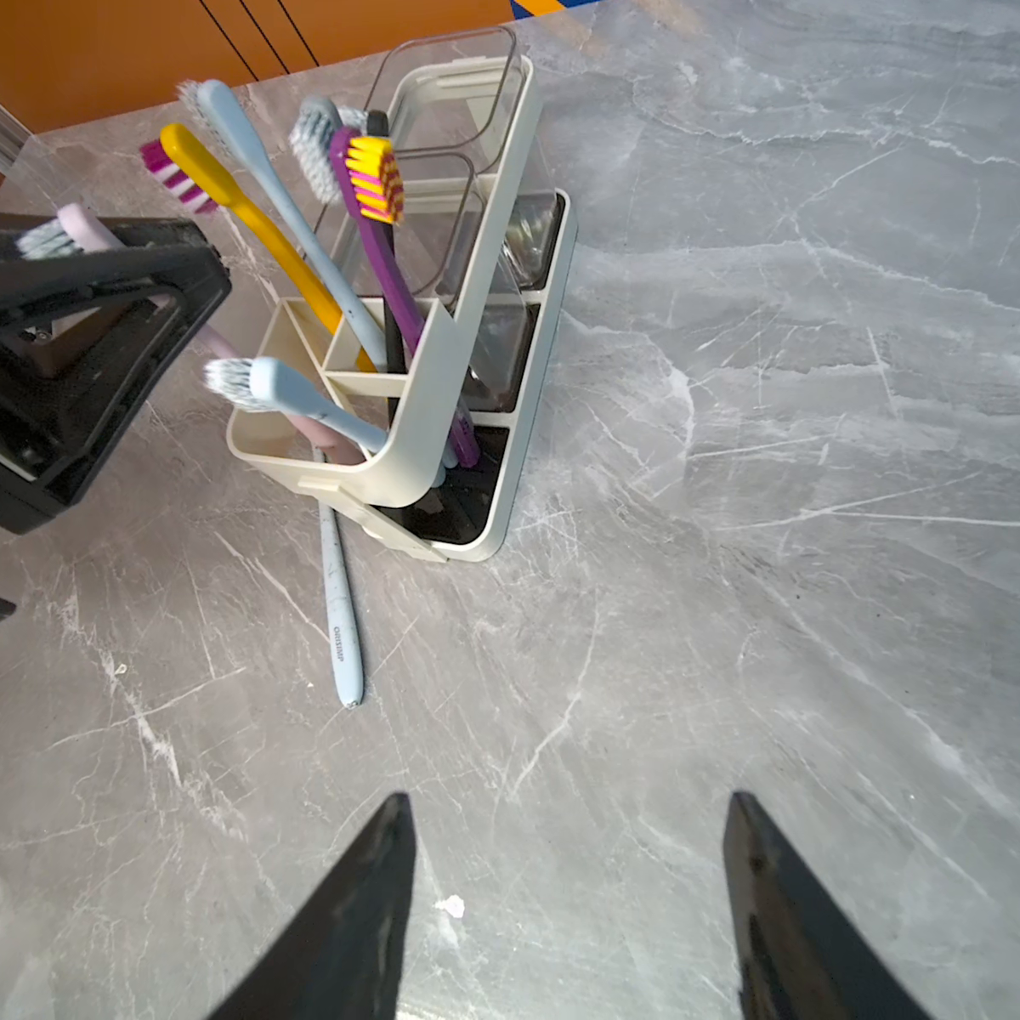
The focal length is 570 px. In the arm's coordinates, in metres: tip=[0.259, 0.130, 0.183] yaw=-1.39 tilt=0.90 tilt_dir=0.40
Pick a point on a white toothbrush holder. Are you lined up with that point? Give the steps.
White toothbrush holder: at (478, 264)
Going straight down, the gripper lands at: (678, 785)
Offset right in the picture ≈ -0.065 m
Offset up in the picture ≈ 0.198 m
Picture right, in the arm's axes = (cos(yaw), sin(yaw)) = (cos(-1.39), sin(-1.39)) = (0.180, -0.984)
Picture up, in the arm's axes = (-sin(yaw), cos(yaw)) = (0.984, 0.180)
Move = offset right × picture right + offset up × picture up = -0.065 × (0.180, -0.984) + 0.198 × (0.984, 0.180) = (0.183, 0.100) m
New position = tip + move = (0.259, 0.130) + (0.183, 0.100) = (0.442, 0.230) m
Distance to move = √(0.183² + 0.100²) = 0.209 m
Lined up (within 0.02 m)? 0.209 ≥ 0.02, so no
